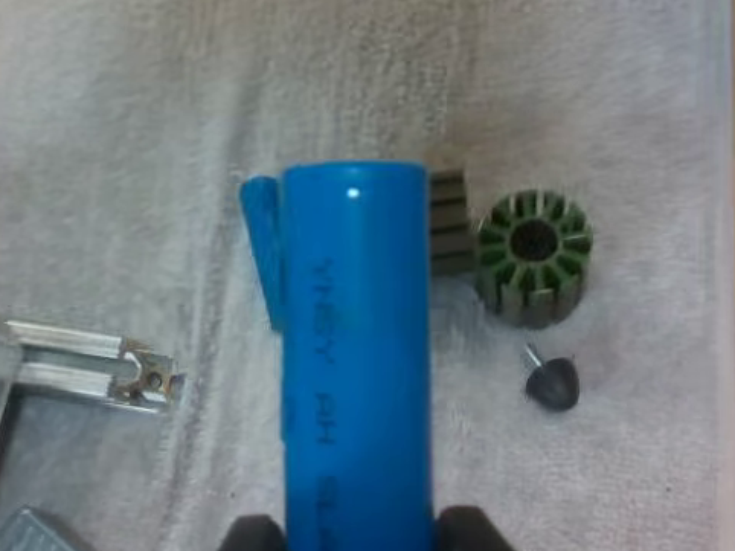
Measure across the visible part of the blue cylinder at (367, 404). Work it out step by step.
True span: about 1.5 cm
Opposite edges: (283, 406), (428, 403)
Apparent span = sqrt((428 - 283)^2 + (406 - 403)^2) = 145 px
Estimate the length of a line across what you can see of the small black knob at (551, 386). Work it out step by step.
True span: about 1.8 cm
Opposite edges: (551, 409), (553, 359)
Apparent span = sqrt((553 - 551)^2 + (409 - 359)^2) = 50 px
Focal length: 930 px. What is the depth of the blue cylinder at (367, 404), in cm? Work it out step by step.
Depth = focal length * true span / apparent span = 930 * 1.5 / 145 = 9.6 cm
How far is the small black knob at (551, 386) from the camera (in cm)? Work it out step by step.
Depth = focal length * true span / apparent span = 930 * 1.8 / 50 = 33.5 cm
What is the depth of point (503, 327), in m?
0.360
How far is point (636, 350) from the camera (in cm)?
34.7
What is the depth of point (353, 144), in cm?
40.0
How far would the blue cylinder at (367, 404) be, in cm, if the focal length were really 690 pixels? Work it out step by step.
Depth = focal length * true span / apparent span = 690 * 1.5 / 145 = 7.1 cm
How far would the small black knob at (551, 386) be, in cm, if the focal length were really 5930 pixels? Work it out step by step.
Depth = focal length * true span / apparent span = 5930 * 1.8 / 50 = 213.5 cm
